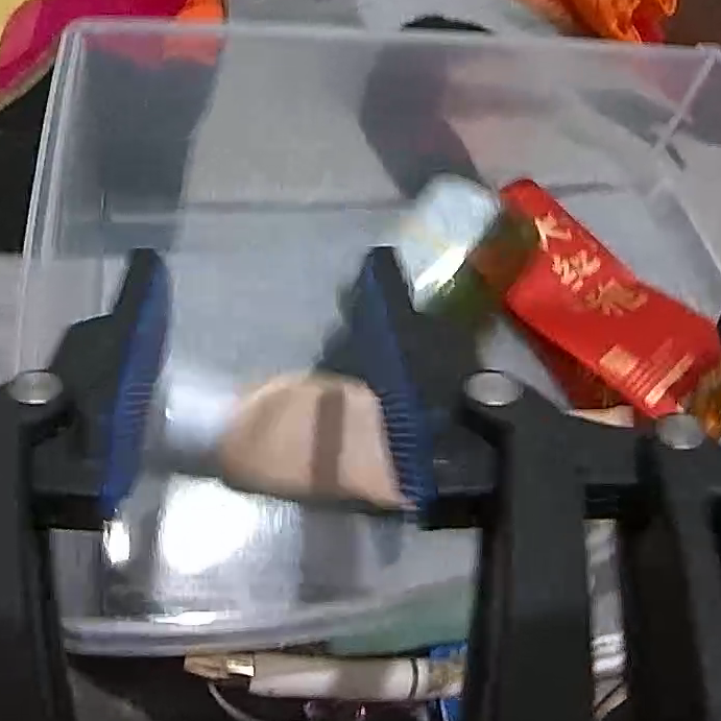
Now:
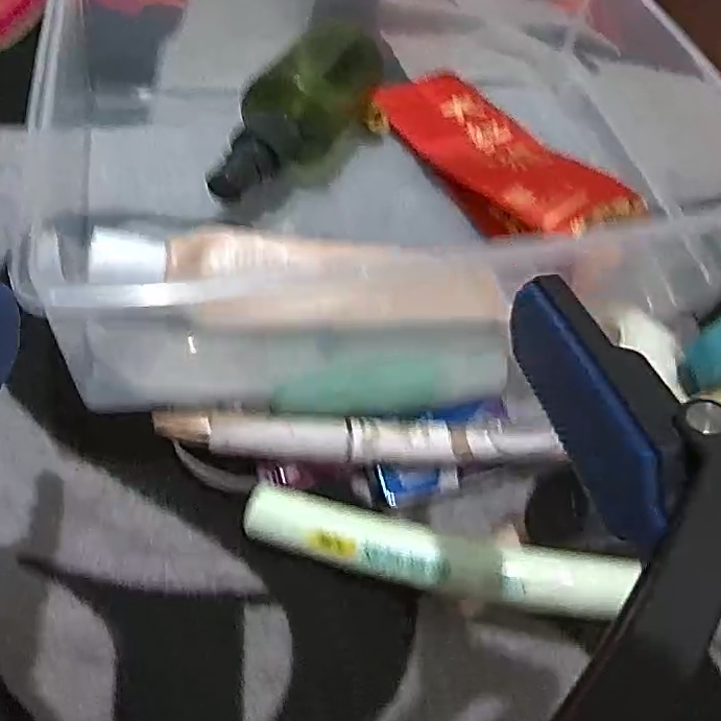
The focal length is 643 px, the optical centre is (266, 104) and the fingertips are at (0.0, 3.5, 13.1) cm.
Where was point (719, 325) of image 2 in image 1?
out of view
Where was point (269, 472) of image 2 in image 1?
[321, 711]
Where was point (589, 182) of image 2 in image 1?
[692, 335]
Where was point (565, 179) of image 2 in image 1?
[666, 334]
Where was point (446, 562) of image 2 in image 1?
out of view
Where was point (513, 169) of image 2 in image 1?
[605, 315]
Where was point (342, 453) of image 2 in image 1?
[405, 694]
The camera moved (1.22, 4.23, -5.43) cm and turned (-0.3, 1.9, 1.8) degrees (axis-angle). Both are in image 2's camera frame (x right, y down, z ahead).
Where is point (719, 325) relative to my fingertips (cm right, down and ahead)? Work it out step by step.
Same point in image 1: out of view, so can't triangulate
Depth by eye ≈ 18.3 cm
Right of the camera ≈ 16.7 cm
Down from the camera ≈ 8.1 cm
From the fingertips = (right, down, depth) − fingertips = (16.7, 8.1, 18.3) − (0.0, 3.5, 13.1) = (16.7, 4.6, 5.2) cm
Between the fingers? no
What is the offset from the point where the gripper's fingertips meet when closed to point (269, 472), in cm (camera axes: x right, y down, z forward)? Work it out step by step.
Same point in image 1: (321, 711)
Lens distortion: too large to triangulate
Depth by eye ≈ 15.9 cm
Right of the camera ≈ 0.1 cm
Down from the camera ≈ 10.3 cm
From the fingertips = (right, down, depth) − fingertips = (0.1, 10.3, 15.9) − (0.0, 3.5, 13.1) = (0.1, 6.8, 2.8) cm
Between the fingers? no
